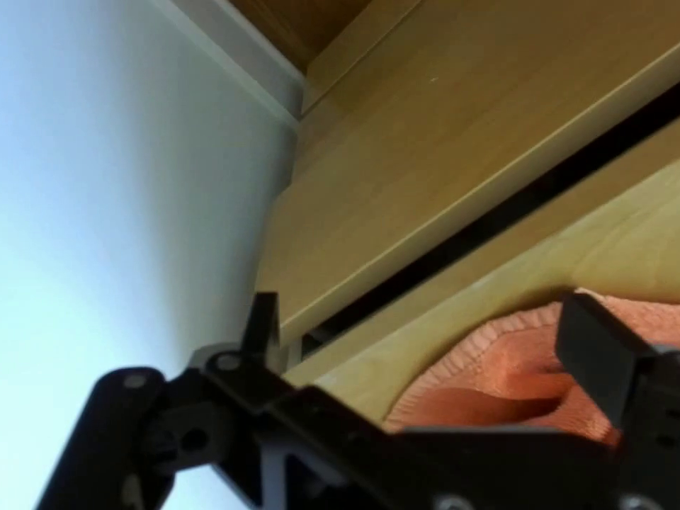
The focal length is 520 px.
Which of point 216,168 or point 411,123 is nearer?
point 411,123

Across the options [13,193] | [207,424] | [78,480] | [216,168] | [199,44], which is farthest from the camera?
[199,44]

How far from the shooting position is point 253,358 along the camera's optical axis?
0.116 metres

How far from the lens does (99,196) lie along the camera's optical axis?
1.303 feet

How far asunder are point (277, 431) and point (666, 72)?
0.779ft

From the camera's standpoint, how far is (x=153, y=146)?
19.00 inches

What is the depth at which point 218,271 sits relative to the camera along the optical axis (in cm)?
45.5

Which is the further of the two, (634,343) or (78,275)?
(78,275)

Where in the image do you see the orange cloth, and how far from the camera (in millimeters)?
[483,392], 286 millimeters

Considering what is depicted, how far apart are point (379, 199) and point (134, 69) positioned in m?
0.354

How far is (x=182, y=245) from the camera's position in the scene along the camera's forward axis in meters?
0.438

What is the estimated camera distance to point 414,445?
0.288 feet

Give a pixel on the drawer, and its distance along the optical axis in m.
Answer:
[462, 148], 0.300 m

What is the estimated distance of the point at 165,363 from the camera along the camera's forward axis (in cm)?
36.1

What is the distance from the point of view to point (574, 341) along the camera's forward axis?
0.495ft

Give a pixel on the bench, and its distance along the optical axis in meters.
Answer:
(675,227), 0.246 meters

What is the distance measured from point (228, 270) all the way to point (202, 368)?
36.2 cm

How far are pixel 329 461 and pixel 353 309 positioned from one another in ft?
0.776

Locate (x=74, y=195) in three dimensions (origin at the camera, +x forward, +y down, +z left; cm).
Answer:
(37.9, -4.4, 19.8)

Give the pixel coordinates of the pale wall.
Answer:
(73, 212)

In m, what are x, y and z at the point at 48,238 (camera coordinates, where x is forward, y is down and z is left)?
(0.345, -0.011, 0.198)
